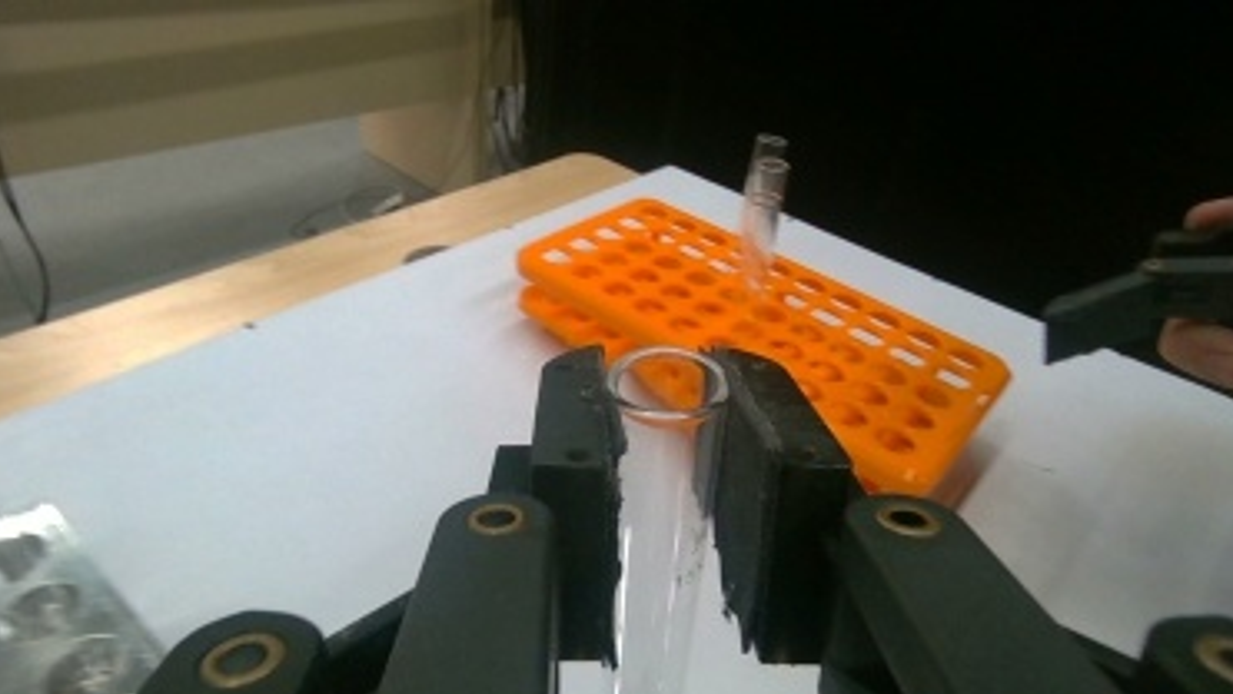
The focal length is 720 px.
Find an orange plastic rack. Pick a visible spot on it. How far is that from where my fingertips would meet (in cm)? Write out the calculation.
Where the fingertips would meet: at (646, 446), depth ≈ 11.4 cm
Orange plastic rack: at (636, 273), depth ≈ 40.0 cm
Forward = object depth − fingertip depth = 40.0 − 11.4 = 28.6 cm
Right of the fingertips ≈ 1.9 cm
Down from the fingertips ≈ -7.6 cm
Total distance = √(forward² + right² + down²) = √(28.6² + 1.9² + (-7.6)²) = 29.7 cm
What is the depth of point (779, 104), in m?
1.20
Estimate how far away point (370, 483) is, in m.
0.32
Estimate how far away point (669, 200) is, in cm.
58.2
